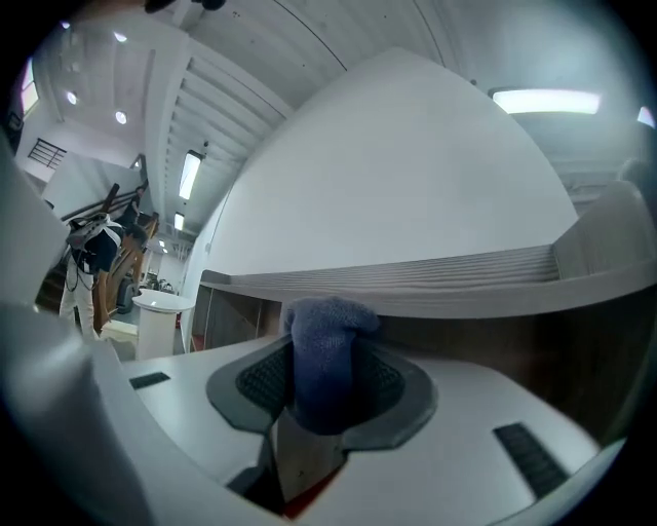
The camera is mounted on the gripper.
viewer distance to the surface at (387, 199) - 0.250 m
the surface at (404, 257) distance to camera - 0.206 m
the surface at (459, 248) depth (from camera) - 0.161 m
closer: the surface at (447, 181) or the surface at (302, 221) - the surface at (447, 181)
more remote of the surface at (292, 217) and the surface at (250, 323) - the surface at (292, 217)
